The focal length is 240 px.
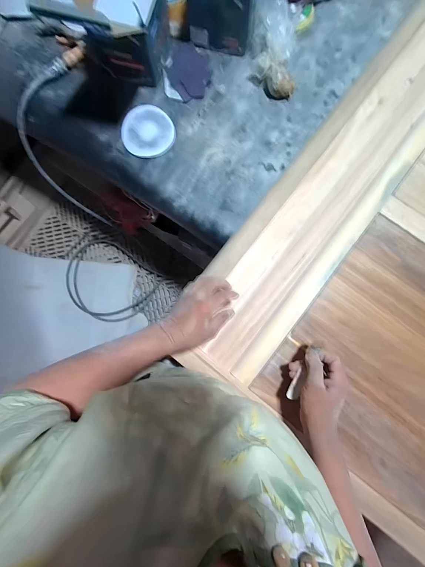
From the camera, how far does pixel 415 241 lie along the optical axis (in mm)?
452

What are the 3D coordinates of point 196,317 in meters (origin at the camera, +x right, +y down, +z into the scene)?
(-0.024, 0.051, 0.360)

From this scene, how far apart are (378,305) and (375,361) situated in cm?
9.9

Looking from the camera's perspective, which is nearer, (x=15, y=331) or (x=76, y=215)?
(x=15, y=331)

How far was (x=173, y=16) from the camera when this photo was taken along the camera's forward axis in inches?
21.59

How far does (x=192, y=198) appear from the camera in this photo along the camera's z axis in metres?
0.522

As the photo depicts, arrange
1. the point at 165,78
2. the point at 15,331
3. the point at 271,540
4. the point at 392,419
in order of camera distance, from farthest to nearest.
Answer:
the point at 15,331, the point at 165,78, the point at 392,419, the point at 271,540

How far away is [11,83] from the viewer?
22.01 inches

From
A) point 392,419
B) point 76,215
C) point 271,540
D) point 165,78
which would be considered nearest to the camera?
point 271,540

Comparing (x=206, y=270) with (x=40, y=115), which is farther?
(x=40, y=115)

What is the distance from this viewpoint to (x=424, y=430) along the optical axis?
419 millimetres

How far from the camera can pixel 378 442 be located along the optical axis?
42.2 centimetres

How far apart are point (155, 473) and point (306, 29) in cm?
84.3

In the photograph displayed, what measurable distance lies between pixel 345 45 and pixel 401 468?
0.868 metres

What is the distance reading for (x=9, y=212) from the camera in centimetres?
116.9

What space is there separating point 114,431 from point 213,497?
0.083 meters

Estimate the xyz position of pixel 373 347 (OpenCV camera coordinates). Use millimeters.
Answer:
(289, 114, 436)

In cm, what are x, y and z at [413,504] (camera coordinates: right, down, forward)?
(33.8, 37.1, 41.0)

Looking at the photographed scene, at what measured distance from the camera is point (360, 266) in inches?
17.73

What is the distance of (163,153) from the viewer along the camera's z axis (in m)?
0.534

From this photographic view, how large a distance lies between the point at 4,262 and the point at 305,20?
4.200 feet

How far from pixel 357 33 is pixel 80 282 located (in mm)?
1298
